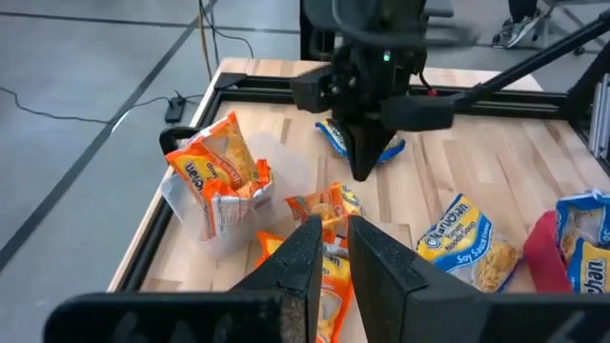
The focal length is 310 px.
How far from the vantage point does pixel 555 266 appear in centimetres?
36.8

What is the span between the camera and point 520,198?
1.639ft

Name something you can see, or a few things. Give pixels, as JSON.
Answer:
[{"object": "clear bin", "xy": [186, 206]}]

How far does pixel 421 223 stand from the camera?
1.527ft

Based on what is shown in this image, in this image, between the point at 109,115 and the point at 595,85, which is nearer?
the point at 595,85

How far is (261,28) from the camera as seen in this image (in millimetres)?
2808

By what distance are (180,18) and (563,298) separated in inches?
137.27

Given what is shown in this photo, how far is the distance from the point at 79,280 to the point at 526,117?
5.356ft

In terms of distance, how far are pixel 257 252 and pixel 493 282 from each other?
30.7 cm

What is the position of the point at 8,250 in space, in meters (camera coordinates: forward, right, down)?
(1.352, -1.324, 0.334)

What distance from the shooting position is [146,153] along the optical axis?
5.698ft

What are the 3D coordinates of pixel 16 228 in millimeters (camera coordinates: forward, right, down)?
(1424, -1356, 250)

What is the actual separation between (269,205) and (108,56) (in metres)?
2.75

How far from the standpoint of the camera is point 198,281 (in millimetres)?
401

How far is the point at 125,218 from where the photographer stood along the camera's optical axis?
4.777ft

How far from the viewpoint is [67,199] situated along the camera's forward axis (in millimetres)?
1531

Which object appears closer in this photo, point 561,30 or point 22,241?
point 22,241

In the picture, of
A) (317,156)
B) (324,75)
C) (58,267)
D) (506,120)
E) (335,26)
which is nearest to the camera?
(335,26)
